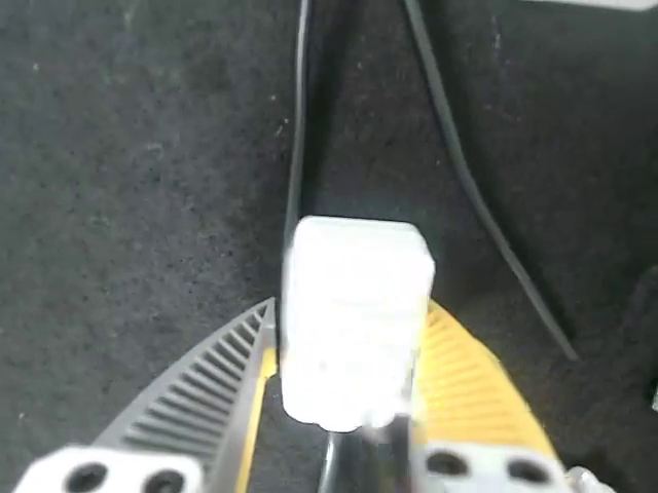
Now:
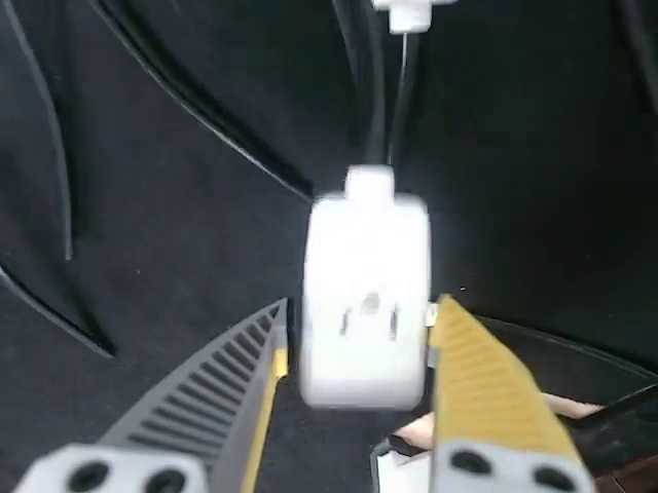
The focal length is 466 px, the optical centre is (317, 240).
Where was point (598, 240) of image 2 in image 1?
out of view
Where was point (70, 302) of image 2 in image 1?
hidden
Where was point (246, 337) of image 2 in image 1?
on the gripper
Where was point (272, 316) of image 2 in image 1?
on the gripper
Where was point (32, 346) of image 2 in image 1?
hidden
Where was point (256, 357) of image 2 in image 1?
on the gripper
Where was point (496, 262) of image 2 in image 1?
out of view
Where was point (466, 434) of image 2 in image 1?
on the gripper
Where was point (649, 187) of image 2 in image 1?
out of view
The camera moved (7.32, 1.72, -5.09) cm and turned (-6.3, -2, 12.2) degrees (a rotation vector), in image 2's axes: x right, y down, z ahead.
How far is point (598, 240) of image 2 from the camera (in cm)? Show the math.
Match in image 1: out of view, so can't triangulate
Depth ≈ 18.8 cm
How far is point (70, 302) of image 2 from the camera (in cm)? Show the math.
Match in image 1: hidden, so can't triangulate
Depth ≈ 19.6 cm
